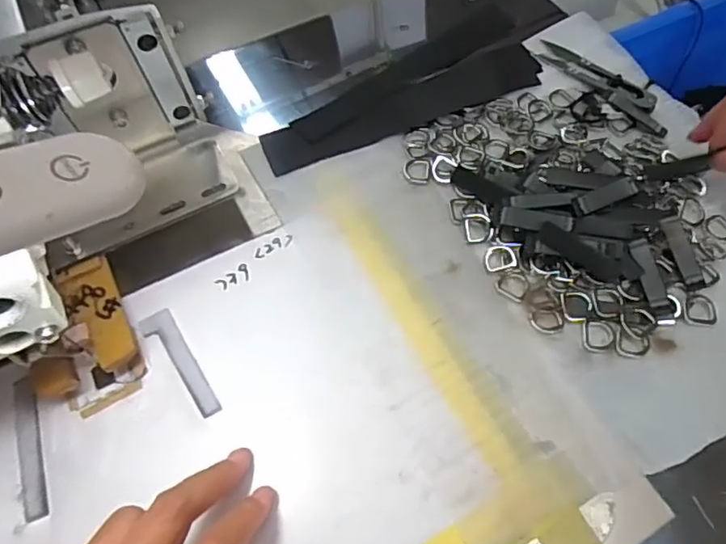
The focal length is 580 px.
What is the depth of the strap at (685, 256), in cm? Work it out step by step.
Edge pixels: (667, 217), (698, 288)
Real span ≈ 4.6 cm
Apparent span = √((698 - 667)² + (288 - 217)²) = 77 px
Depth = focal length × real span / apparent span = 580 × 4.6 / 77 = 34.6 cm
